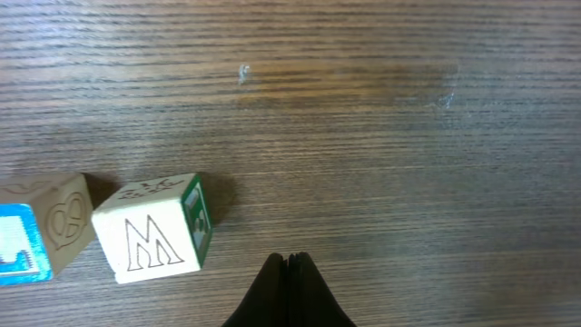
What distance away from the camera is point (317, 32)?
0.371 ft

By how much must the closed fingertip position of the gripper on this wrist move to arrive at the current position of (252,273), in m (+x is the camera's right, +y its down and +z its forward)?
(-0.018, 0.020, 0.048)

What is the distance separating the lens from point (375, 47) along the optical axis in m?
0.117

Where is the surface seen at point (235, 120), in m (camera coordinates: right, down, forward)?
(-0.023, -0.018, 0.120)

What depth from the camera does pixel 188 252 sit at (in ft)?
0.339

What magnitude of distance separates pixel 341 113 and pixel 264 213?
5.6cm

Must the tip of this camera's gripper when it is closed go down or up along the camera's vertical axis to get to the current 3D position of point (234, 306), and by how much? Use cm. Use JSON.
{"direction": "down", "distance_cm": 3.8}

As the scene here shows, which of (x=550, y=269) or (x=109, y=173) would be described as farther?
(x=550, y=269)

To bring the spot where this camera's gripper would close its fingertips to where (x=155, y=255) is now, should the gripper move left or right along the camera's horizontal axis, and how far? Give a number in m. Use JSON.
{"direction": "left", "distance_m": 0.047}

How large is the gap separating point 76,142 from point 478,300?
0.694 ft

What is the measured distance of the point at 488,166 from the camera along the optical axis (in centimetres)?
13.6

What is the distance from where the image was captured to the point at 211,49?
0.367 feet

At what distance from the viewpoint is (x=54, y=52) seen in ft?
0.353

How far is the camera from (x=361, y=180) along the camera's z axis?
133 mm

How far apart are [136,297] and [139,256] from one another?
0.056 m

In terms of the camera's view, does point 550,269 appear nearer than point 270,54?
No

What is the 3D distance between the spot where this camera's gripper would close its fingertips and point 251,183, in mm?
45

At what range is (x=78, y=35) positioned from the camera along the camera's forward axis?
0.350 ft

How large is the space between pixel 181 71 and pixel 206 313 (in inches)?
4.60

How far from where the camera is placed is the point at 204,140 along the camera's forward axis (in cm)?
12.2

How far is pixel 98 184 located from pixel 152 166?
0.97 inches

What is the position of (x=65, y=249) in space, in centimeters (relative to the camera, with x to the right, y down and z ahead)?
(-8.3, 3.1, 10.8)

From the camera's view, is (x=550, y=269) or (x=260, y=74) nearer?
(x=260, y=74)

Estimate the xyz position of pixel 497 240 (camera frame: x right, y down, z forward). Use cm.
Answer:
(10.5, 3.9, 14.9)

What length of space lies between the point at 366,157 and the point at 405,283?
0.074 m
